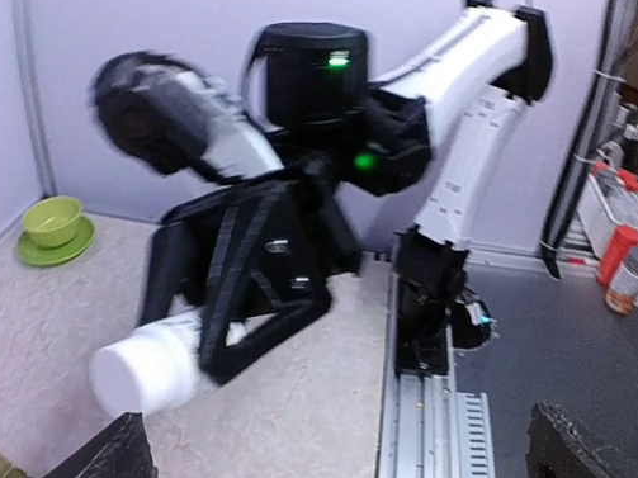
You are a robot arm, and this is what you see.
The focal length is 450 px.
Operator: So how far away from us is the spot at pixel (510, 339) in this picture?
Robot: About 59.3 cm
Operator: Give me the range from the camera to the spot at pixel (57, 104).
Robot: About 75.8 cm
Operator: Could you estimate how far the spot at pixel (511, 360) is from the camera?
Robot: About 55.7 cm
